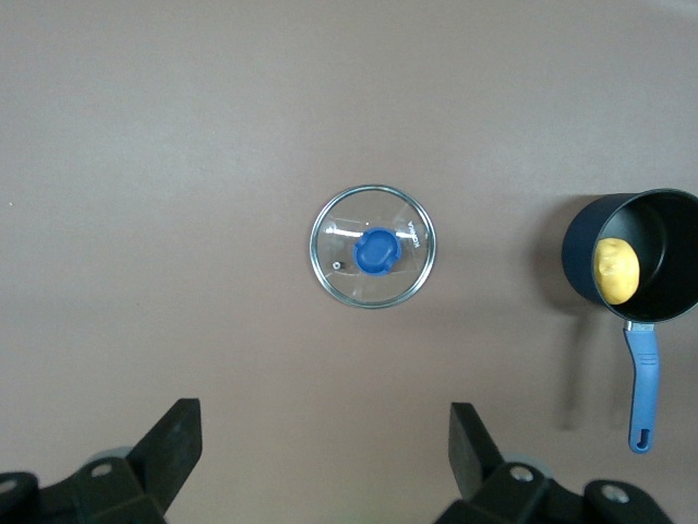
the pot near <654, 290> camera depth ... 58.1 cm
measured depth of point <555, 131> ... 57.4 cm
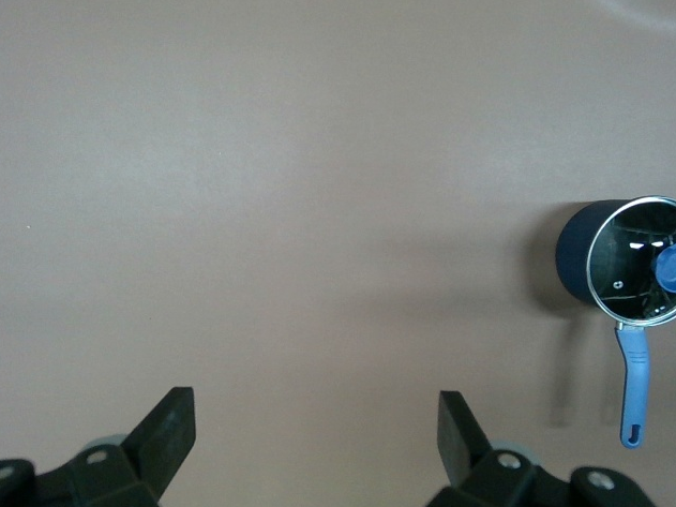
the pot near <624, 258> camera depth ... 55.0 cm
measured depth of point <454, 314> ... 62.1 cm
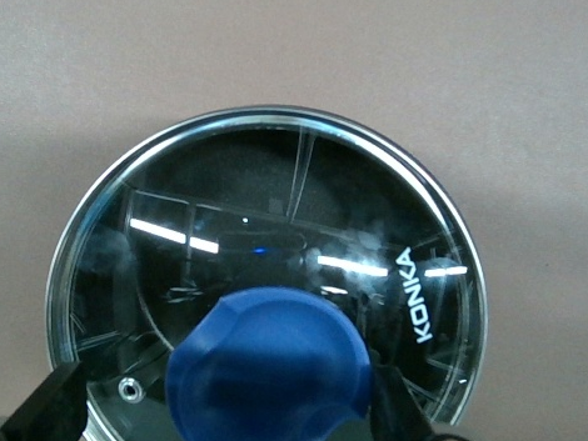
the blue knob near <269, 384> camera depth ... 14.2 cm
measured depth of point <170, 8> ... 24.8 cm
